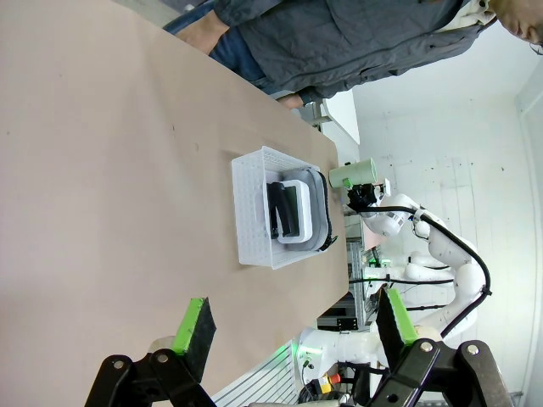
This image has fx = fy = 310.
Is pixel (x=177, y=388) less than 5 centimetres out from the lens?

no

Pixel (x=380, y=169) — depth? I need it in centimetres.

The camera is 334.0 centimetres from pixel (x=380, y=169).

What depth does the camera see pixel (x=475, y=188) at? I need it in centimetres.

Close to 276.6 centimetres.

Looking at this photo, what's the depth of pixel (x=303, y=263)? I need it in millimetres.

The camera is 799 millimetres from pixel (x=303, y=263).

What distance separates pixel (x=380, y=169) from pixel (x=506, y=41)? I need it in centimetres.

My estimate is 200.3 centimetres.

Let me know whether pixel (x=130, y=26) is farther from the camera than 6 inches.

yes

